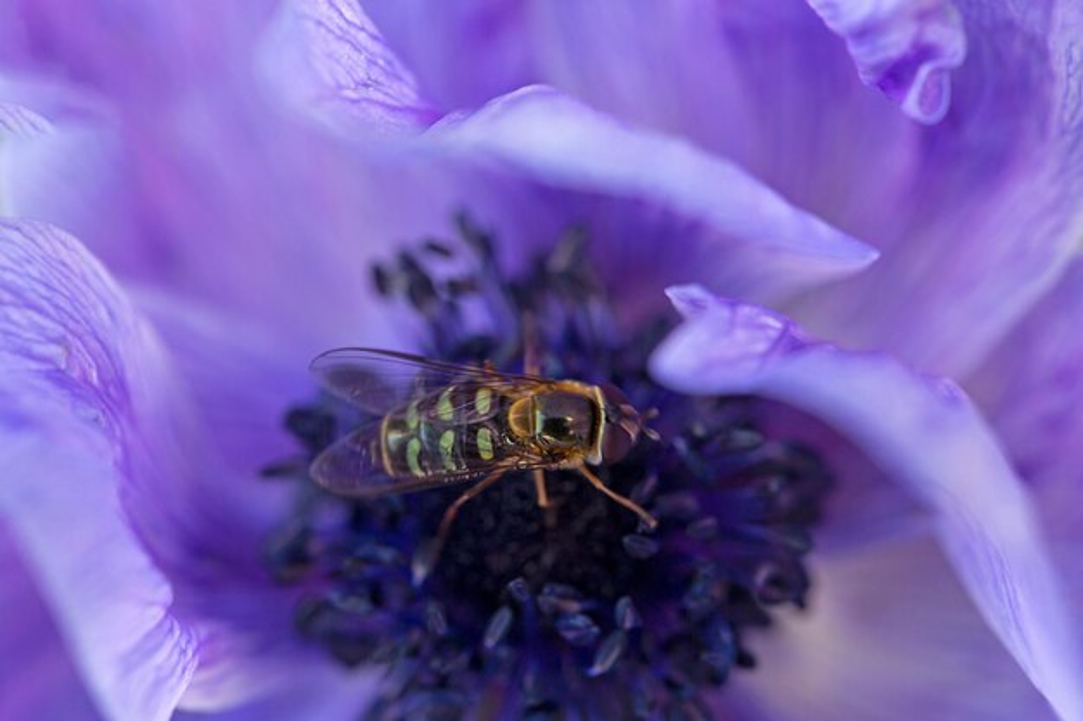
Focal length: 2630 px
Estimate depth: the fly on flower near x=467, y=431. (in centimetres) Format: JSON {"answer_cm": 9.5}
